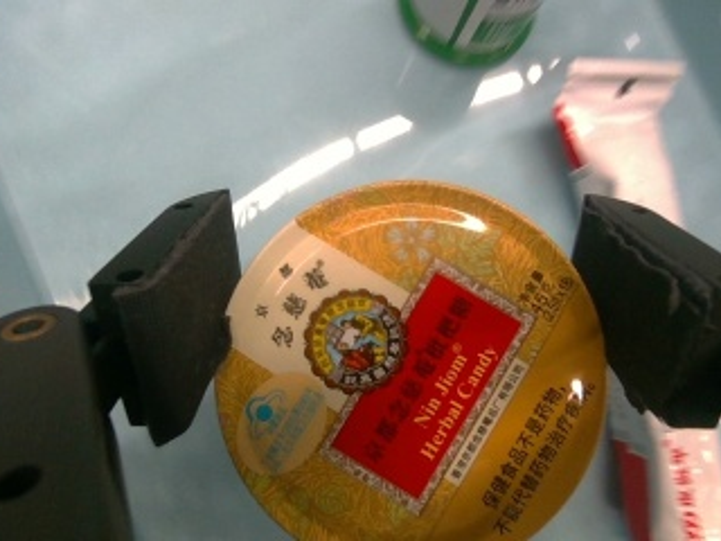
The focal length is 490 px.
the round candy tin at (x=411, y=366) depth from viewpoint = 8cm.
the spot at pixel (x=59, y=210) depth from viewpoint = 13cm.
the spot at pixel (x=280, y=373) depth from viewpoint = 8cm.
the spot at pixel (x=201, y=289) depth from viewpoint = 8cm.
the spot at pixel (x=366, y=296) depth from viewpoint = 8cm.
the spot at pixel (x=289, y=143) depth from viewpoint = 13cm.
